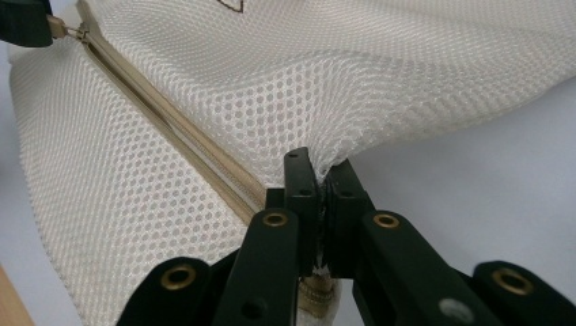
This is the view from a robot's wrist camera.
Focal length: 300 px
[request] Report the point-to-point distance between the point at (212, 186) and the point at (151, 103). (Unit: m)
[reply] about 0.076 meters
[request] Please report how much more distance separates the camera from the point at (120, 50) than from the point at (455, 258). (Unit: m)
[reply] about 0.027 meters
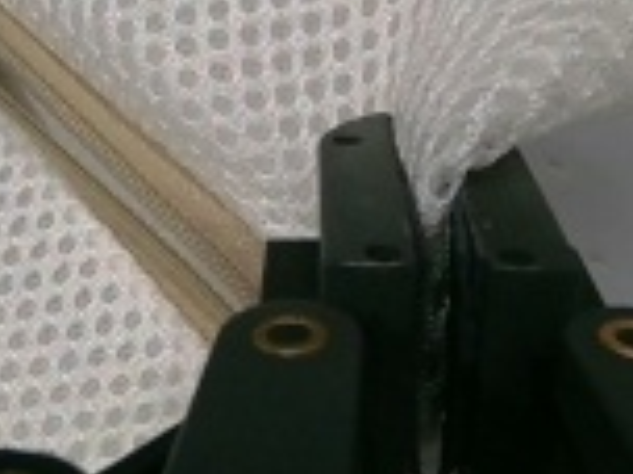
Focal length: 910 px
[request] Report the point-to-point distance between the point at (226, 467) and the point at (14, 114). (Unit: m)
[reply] about 0.084 meters
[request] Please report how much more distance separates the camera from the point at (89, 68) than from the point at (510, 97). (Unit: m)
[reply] about 0.023 meters
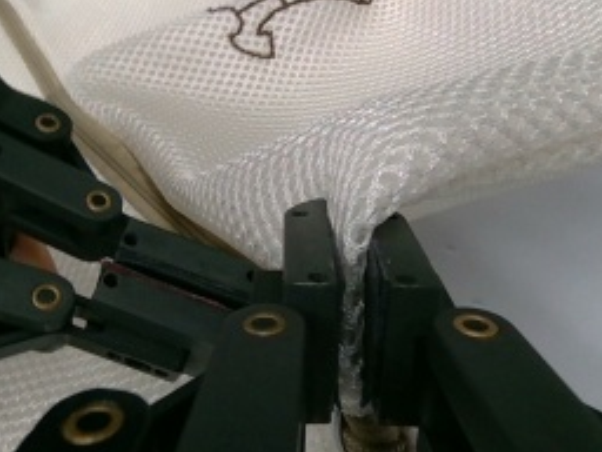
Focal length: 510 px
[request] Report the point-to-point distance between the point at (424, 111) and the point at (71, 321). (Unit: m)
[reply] about 0.093 meters
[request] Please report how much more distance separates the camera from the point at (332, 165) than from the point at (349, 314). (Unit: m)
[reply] about 0.022 meters
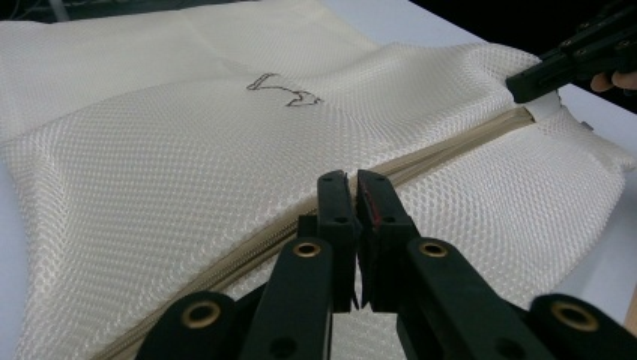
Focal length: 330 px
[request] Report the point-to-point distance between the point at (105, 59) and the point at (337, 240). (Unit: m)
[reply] about 0.345 meters
